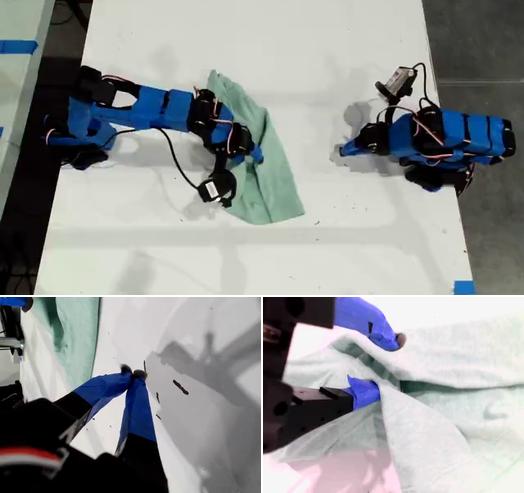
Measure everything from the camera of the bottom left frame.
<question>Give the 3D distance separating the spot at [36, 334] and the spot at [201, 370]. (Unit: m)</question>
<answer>0.431 m</answer>
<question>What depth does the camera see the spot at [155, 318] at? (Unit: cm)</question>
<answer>13.9 cm</answer>
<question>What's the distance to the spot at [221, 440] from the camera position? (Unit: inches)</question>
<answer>4.6 in</answer>
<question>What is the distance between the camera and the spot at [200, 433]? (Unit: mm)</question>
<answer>128 mm</answer>
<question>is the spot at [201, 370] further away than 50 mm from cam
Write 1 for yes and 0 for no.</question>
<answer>1</answer>
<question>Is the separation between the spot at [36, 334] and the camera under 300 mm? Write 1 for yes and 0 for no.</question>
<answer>0</answer>
